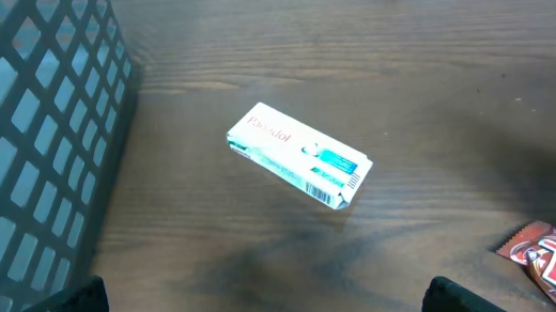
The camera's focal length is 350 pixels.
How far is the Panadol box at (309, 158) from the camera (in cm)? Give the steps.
True size ≈ 12.8 cm
Edge pixels: (242, 119), (358, 187)
Size in pixels = √((358 − 242)² + (187 − 119)²) = 134 px
Depth = focal length × true size / size in pixels = 350 × 12.8 / 134 = 33.4 cm
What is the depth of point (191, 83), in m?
0.402
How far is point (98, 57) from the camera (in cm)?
28.7
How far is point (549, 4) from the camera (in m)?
0.429
